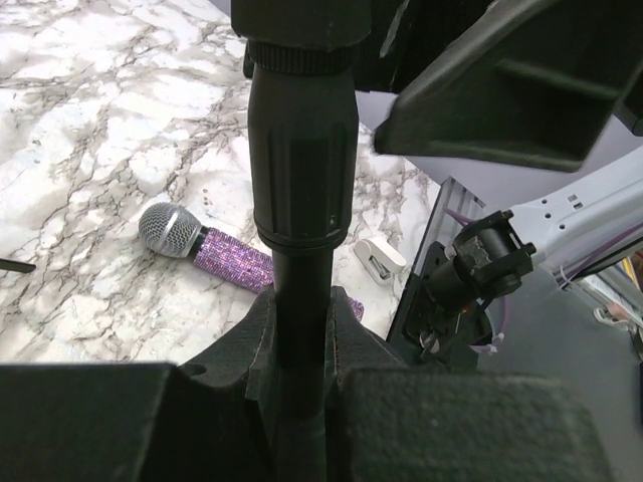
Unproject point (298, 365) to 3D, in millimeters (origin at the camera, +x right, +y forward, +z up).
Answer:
(-8, 121, -37)

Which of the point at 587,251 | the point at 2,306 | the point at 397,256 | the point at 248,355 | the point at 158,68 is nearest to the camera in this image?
the point at 248,355

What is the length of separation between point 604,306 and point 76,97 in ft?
3.178

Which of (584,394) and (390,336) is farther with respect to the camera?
(584,394)

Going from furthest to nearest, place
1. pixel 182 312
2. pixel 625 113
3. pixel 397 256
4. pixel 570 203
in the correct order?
pixel 397 256 → pixel 570 203 → pixel 182 312 → pixel 625 113

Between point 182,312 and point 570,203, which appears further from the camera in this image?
point 570,203

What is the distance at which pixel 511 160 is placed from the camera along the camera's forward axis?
116 mm

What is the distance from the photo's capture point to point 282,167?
0.081 m

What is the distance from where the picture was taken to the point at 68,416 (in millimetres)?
31

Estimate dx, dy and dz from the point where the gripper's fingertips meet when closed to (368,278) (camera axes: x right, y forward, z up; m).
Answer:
(0.063, 0.360, -0.023)

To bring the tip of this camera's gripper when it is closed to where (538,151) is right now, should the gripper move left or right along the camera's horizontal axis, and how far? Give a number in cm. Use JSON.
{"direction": "right", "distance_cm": 7.2}

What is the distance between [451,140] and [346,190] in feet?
0.108

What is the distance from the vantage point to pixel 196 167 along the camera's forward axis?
1.542 ft

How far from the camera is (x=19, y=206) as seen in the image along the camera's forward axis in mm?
342

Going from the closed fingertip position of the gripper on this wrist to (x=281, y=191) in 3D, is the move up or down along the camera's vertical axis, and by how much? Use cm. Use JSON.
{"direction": "up", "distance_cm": 3.1}

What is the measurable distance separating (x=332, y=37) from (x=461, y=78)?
0.038m

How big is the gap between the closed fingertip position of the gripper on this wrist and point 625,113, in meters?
0.219

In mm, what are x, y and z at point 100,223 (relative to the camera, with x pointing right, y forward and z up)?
(-212, 371, 21)

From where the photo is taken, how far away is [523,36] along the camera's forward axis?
3.68 inches

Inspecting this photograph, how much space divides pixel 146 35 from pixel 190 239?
382mm

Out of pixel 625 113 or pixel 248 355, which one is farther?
pixel 625 113

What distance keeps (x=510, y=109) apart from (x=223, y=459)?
0.353 feet

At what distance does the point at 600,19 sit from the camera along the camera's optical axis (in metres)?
0.108

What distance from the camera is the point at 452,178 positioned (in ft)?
2.518

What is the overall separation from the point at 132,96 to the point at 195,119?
78 millimetres

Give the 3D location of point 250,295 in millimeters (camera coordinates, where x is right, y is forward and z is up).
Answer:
(-77, 407, -51)

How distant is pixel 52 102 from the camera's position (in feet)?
1.376
